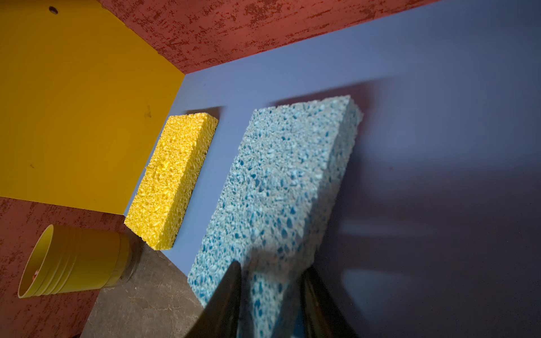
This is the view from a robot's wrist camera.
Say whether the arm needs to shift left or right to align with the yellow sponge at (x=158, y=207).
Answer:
left
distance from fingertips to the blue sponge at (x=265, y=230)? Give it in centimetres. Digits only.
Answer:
2.2
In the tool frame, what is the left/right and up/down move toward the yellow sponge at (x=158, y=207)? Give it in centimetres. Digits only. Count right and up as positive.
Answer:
-9.6, -2.3
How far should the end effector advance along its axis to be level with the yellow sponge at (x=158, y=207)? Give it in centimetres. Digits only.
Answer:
7.7
